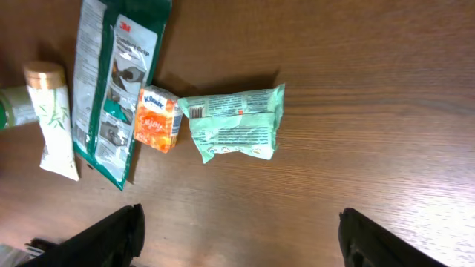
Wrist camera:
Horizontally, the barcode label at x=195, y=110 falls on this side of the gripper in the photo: left
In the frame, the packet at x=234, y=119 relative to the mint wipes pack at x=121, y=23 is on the right.
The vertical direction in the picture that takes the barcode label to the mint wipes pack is up.
